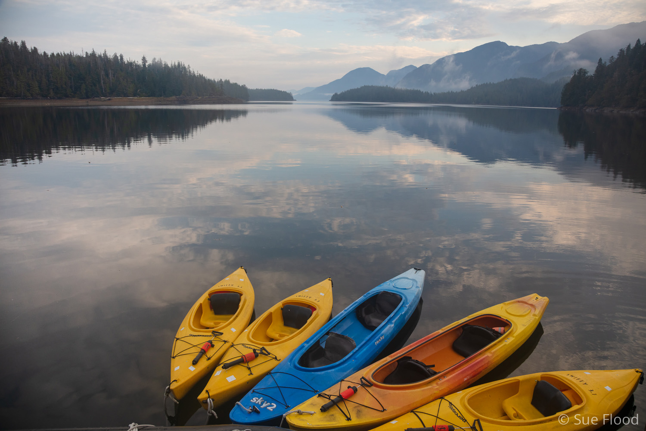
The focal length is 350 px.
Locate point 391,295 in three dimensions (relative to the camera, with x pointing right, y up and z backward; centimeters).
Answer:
(185, -216, -953)

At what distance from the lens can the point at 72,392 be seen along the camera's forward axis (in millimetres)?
6805

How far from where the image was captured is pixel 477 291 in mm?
10570

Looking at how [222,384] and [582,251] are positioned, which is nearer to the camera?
[222,384]

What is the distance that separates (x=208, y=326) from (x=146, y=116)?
7999cm

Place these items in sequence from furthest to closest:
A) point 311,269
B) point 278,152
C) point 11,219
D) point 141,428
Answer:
point 278,152 > point 11,219 > point 311,269 > point 141,428

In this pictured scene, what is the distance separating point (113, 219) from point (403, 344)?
13.5 meters

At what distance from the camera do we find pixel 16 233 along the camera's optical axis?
1385cm

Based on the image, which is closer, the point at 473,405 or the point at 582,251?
the point at 473,405

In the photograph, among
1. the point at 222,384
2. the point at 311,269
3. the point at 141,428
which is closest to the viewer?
the point at 141,428

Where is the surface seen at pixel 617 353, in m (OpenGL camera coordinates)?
(6.75, -3.16, -8.08)

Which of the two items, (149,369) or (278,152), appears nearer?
(149,369)

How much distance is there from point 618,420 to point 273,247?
10.1 meters

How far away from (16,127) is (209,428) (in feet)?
186

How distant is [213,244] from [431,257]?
26.2 ft

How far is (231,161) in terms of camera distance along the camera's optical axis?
1112 inches

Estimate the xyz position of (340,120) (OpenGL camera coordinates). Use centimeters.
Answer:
(374, 2048, -7562)

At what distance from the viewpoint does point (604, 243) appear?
13680mm

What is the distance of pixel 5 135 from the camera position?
3900 centimetres

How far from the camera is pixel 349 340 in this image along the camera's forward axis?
305 inches

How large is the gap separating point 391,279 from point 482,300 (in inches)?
106

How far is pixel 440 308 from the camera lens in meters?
9.83

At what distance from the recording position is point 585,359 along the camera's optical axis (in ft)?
26.0
